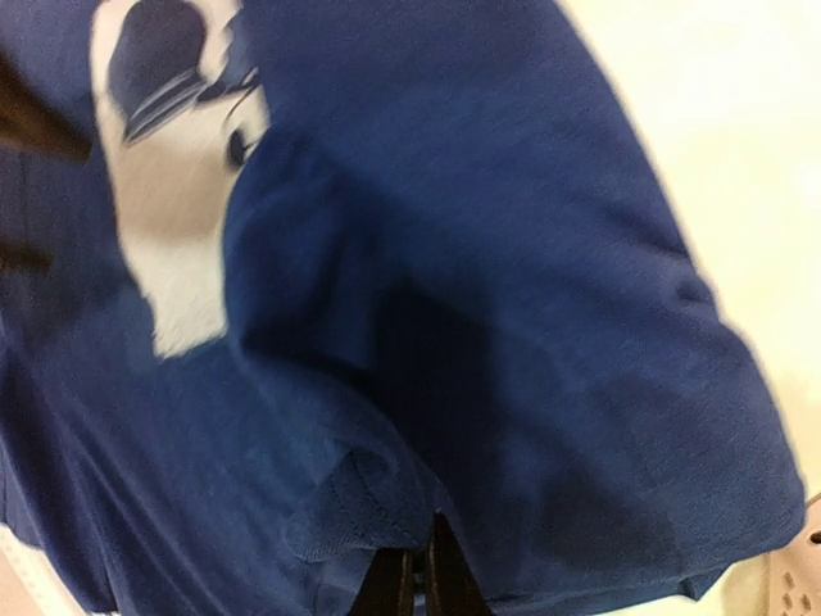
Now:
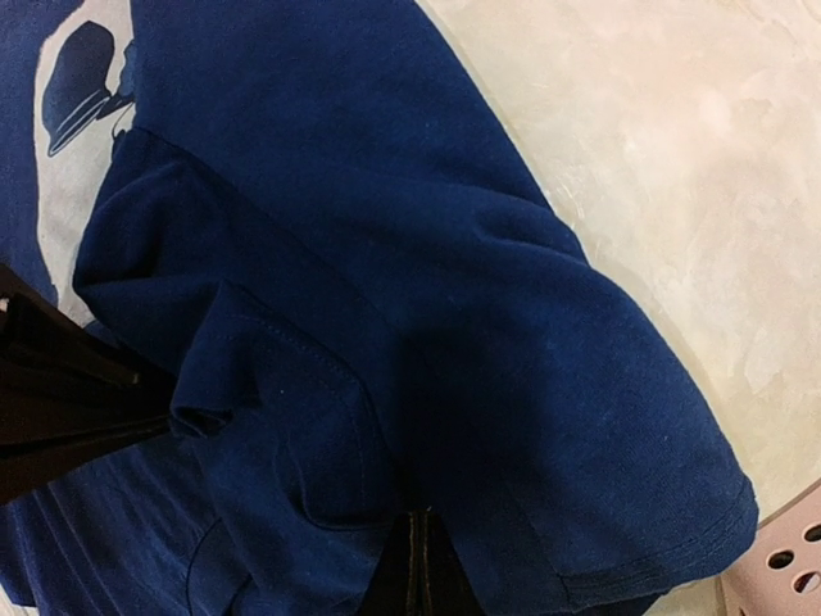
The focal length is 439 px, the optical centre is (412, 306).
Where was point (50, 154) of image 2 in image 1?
[128, 142]
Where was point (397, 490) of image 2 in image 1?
[561, 497]
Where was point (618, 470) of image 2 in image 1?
[731, 475]
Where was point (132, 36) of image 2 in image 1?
[234, 11]
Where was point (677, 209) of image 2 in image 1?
[778, 267]
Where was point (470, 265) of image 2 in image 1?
[652, 321]
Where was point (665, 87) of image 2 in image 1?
[779, 158]
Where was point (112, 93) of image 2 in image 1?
[211, 80]
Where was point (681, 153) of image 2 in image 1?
[786, 218]
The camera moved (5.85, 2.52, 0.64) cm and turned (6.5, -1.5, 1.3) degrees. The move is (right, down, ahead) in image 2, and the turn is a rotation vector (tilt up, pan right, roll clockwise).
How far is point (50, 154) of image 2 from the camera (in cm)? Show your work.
Same point in image 1: (128, 142)
Lens distortion: too large to triangulate
Estimated depth: about 15.3 cm
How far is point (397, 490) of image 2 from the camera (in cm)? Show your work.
Same point in image 1: (561, 497)
Lens distortion: too large to triangulate
Estimated depth: about 11.4 cm
